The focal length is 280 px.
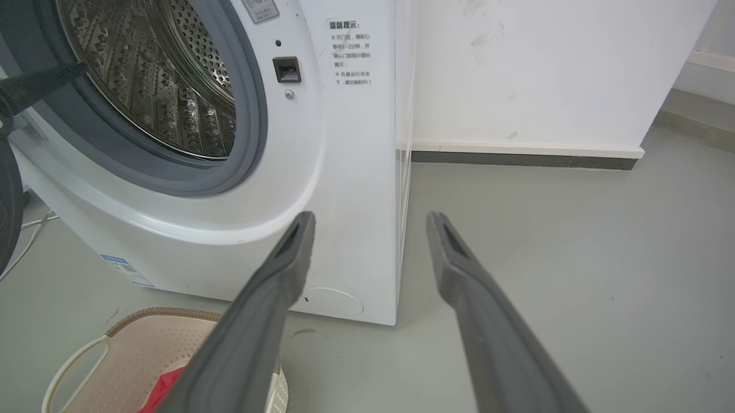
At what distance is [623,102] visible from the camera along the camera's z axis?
716 mm

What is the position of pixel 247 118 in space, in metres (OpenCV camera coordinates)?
(-0.125, -0.090, 0.296)

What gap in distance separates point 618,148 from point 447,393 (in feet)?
2.746

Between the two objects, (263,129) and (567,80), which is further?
(567,80)

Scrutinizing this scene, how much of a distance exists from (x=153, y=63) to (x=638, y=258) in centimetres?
107.8

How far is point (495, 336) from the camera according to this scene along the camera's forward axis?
67 millimetres

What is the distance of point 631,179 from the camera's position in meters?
0.811

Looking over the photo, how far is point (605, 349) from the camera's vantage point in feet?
1.606

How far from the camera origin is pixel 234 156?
1.092 ft

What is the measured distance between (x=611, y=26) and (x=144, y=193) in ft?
3.299

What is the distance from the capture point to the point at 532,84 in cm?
73.6

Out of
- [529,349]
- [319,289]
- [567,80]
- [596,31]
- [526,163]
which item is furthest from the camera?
[526,163]

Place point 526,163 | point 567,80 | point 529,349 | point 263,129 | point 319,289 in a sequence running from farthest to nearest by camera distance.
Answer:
1. point 526,163
2. point 567,80
3. point 319,289
4. point 263,129
5. point 529,349

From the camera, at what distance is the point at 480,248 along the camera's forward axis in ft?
2.238

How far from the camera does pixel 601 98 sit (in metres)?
0.722

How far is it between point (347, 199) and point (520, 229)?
1.873ft

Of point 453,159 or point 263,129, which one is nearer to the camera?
point 263,129

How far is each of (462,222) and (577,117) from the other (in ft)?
1.453

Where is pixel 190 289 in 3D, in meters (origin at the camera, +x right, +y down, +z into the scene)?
(-0.369, 0.181, 0.581)

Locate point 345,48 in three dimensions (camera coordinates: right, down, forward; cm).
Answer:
(-1.6, -12.1, 21.9)

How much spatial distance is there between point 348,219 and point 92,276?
0.788 metres

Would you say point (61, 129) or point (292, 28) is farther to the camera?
point (61, 129)

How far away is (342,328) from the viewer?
0.561 metres
